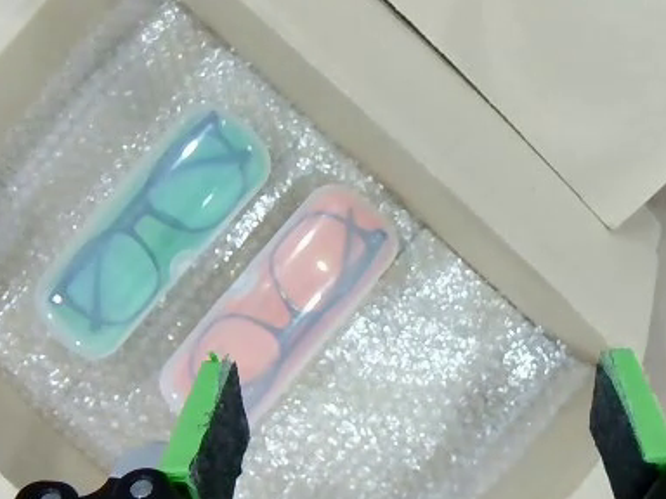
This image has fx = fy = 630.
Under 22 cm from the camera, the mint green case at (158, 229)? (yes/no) No
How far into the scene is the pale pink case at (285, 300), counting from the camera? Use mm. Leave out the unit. 365
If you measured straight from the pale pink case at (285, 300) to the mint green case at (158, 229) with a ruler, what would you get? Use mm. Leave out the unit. 83
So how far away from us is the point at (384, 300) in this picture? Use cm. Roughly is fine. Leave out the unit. 38
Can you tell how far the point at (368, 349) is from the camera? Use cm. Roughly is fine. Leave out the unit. 37
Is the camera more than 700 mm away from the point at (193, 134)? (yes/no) No
